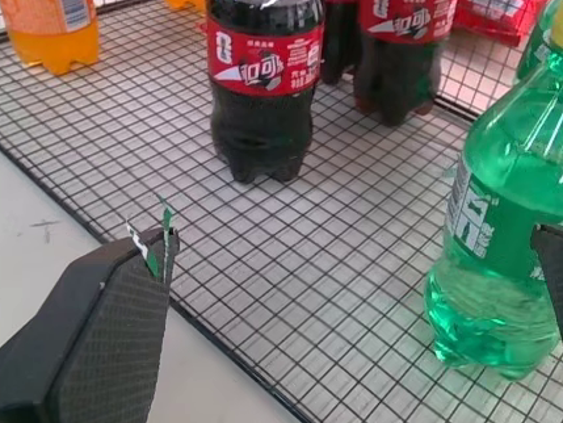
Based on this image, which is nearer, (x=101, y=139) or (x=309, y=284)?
(x=309, y=284)

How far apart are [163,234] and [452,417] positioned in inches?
7.02

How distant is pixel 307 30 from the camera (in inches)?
10.45

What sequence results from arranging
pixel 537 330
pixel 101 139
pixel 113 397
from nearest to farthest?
pixel 113 397, pixel 537 330, pixel 101 139

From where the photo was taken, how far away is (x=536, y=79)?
0.165m

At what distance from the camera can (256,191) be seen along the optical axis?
1.056 feet

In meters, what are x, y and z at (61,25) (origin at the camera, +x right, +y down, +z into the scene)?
(-0.156, -0.132, 0.375)

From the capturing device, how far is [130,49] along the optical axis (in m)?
0.450

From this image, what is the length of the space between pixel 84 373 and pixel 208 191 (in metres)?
0.258

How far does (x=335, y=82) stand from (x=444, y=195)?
0.450 feet

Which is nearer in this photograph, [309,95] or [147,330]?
[147,330]

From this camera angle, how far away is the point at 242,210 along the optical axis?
309 millimetres

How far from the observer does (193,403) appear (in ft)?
0.726

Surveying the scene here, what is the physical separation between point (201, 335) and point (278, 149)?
4.54 inches

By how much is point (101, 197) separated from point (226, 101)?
96 millimetres

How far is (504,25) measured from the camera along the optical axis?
473 mm

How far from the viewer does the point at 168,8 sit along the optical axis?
507 millimetres

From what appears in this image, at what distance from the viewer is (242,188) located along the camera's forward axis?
32.3cm

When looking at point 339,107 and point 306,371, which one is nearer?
point 306,371

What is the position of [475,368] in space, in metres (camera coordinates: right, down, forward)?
(0.092, 0.074, 0.239)

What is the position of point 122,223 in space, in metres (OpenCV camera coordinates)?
(-0.089, 0.007, 0.296)

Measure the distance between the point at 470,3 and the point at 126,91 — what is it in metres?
0.322

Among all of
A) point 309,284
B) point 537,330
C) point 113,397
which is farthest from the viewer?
point 309,284
